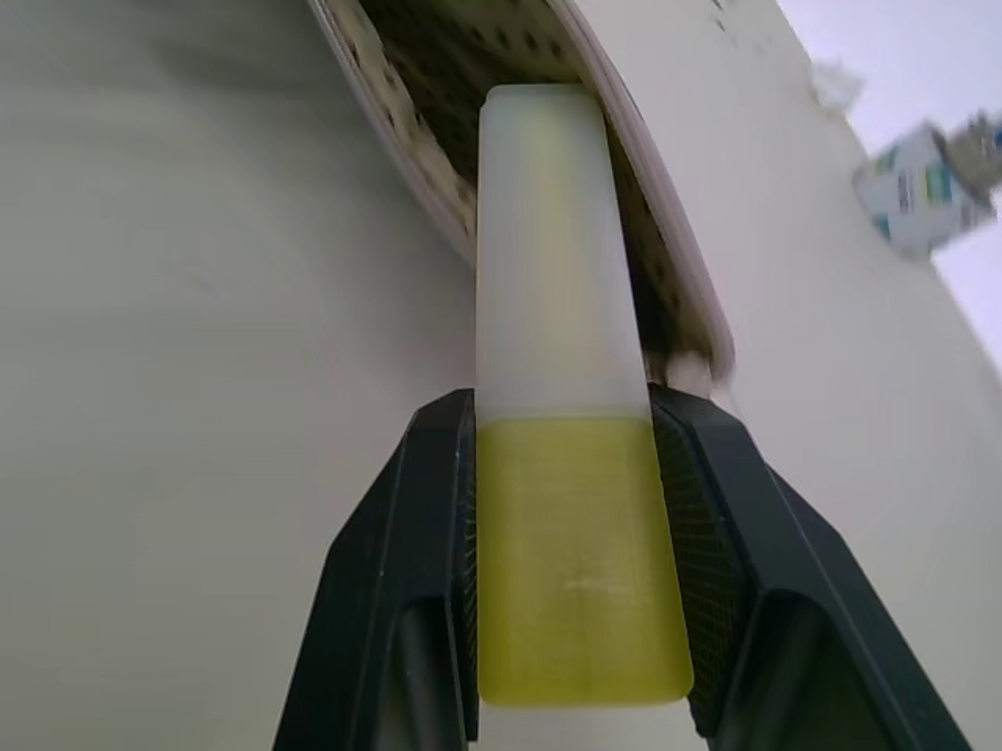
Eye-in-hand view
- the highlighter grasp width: 24 millimeters
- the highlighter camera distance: 74 millimeters
